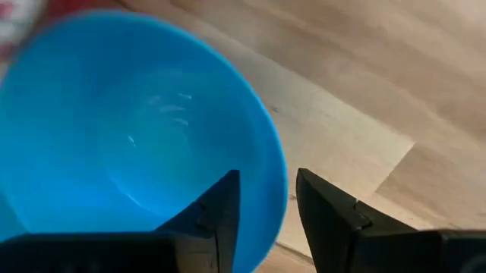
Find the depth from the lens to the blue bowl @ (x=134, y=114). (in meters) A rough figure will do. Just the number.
0.13

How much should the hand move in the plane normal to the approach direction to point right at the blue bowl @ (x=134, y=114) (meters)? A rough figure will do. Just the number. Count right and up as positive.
-0.07, 0.02

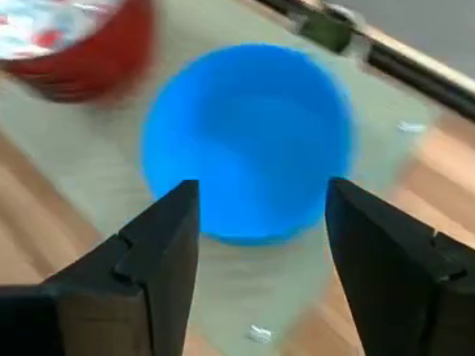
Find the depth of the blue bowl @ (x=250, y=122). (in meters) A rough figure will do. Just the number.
0.27

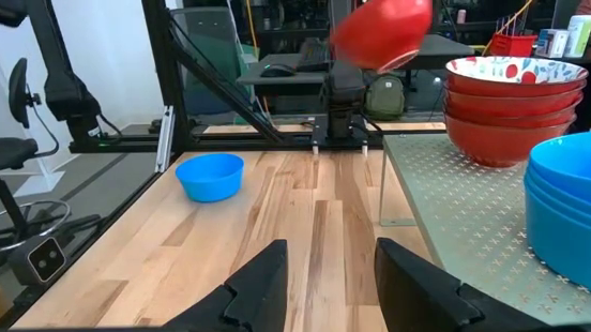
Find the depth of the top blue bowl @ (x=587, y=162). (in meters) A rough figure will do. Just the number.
0.24

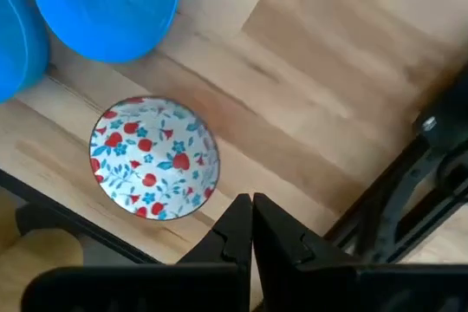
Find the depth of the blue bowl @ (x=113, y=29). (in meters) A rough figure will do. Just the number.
0.27

